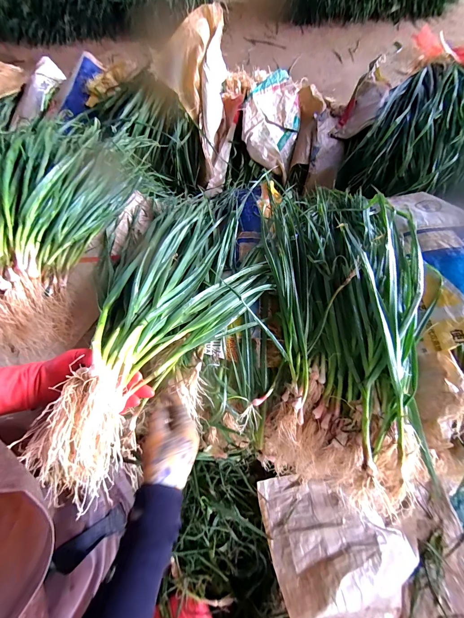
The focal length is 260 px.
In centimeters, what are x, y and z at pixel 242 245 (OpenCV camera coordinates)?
(2.5, -15.4, 62.5)

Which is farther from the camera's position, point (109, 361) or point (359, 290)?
point (359, 290)

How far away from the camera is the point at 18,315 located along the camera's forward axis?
1.675ft

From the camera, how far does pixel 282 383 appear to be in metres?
0.530

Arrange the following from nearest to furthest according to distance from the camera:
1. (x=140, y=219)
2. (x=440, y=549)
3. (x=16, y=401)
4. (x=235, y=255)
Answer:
1. (x=16, y=401)
2. (x=235, y=255)
3. (x=140, y=219)
4. (x=440, y=549)

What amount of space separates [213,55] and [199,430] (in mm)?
1232

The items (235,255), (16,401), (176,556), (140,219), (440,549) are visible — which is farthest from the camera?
(440,549)

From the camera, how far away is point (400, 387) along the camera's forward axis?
0.452 meters

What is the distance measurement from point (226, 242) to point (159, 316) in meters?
0.269

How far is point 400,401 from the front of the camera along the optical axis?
0.453 meters

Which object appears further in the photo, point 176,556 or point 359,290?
point 176,556

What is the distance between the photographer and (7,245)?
0.531 metres

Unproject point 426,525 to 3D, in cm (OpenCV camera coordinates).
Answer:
(75.6, 83.9, 100.2)

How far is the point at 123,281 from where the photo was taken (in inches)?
18.77

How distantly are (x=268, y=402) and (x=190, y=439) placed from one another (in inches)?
9.47

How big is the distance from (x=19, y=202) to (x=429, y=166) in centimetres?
106.1

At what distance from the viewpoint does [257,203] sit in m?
0.696

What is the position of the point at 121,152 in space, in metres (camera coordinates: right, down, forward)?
(-0.329, -0.467, 0.772)

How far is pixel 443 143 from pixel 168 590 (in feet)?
5.235

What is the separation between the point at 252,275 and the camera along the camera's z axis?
1.808 feet

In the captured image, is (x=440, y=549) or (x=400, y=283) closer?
(x=400, y=283)

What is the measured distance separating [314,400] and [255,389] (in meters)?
0.119

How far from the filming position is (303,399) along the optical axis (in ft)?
1.620
